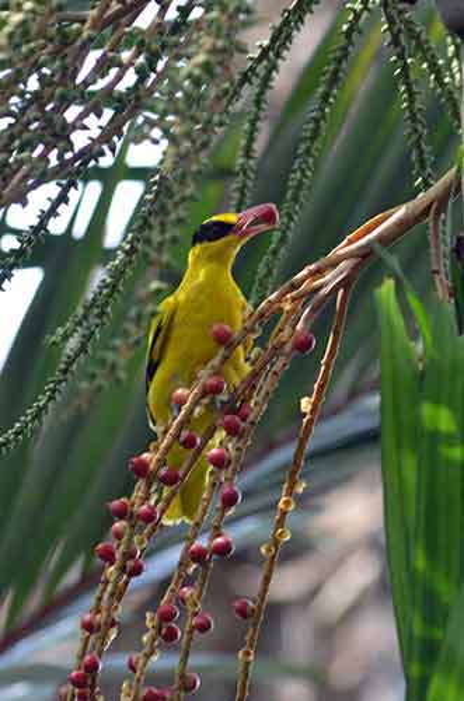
Is the yellow bird small enough across to fit a 3 centimetres opening? Reply YES or NO.
Answer:
NO
Work out how far the yellow bird is from the camera's viewpoint. Answer in centimeters. Don't use digits.
Answer:
one hundred fifty-two centimetres
